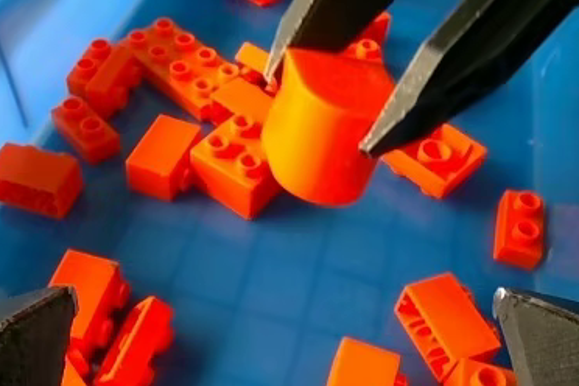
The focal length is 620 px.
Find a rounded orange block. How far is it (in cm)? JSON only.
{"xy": [330, 98], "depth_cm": 16.8}
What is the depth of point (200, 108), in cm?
25.6
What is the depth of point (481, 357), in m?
0.19
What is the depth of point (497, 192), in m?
0.25
